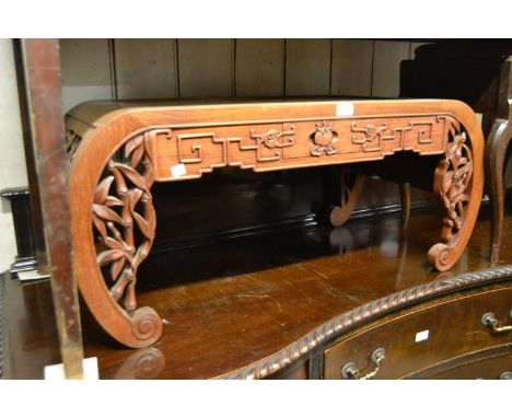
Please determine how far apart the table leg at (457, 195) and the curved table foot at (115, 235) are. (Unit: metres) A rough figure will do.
0.7
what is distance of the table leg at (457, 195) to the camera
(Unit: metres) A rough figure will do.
1.4
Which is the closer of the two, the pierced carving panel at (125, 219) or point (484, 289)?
pierced carving panel at (125, 219)
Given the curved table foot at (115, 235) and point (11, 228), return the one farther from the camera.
point (11, 228)
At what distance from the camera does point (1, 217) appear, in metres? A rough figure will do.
1.4
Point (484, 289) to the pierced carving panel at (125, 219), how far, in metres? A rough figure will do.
0.7
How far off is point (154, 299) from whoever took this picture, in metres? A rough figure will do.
1.4
